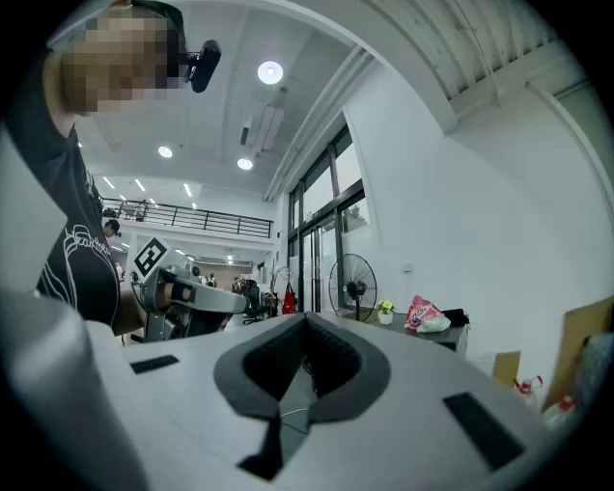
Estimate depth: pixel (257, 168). 179.9in
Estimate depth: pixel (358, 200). 95.7in
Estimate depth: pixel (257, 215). 209.5in
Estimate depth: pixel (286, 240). 191.4in
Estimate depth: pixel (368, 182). 72.4in
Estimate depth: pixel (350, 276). 89.5in
